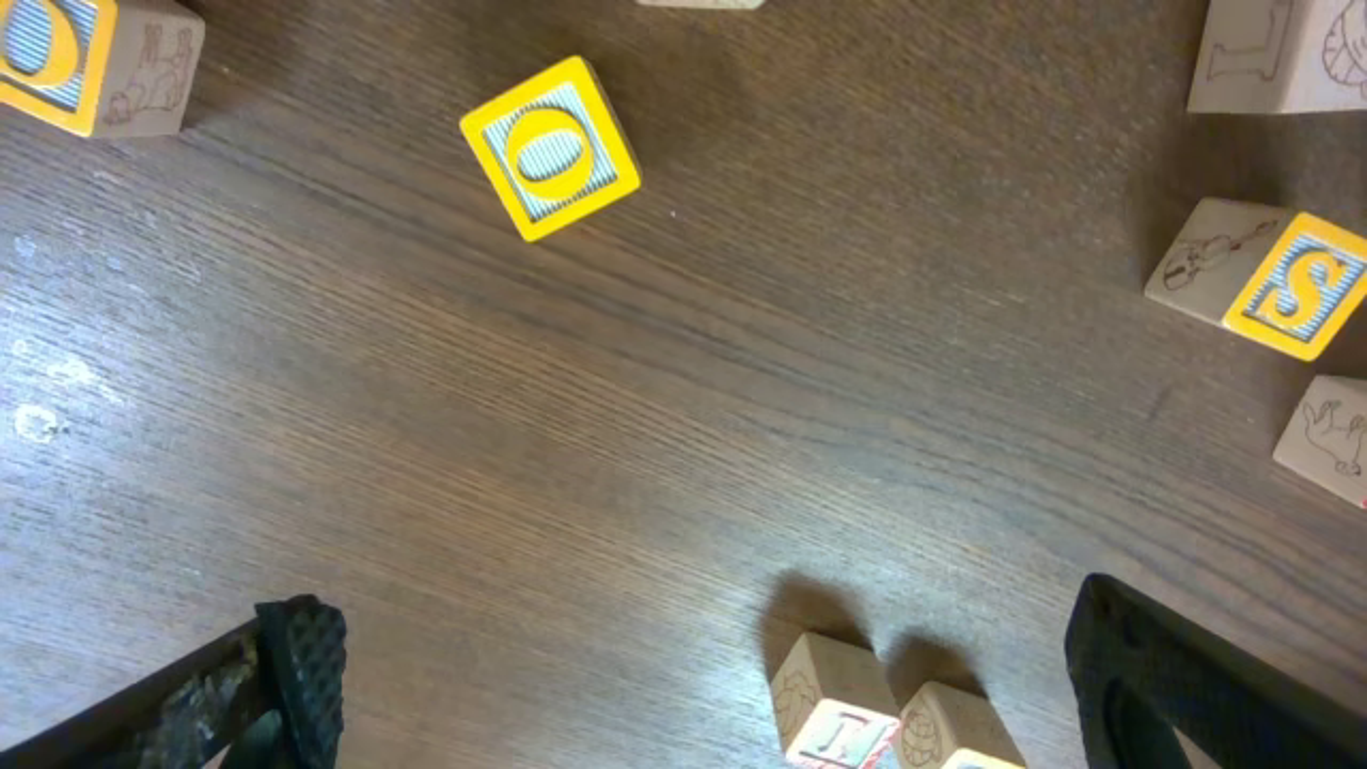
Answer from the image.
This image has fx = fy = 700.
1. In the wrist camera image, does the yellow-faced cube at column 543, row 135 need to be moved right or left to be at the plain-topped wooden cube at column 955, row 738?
Right
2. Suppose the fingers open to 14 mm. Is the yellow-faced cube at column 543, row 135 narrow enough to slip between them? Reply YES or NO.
NO
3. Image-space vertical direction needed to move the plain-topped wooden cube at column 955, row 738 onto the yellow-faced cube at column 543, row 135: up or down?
Up
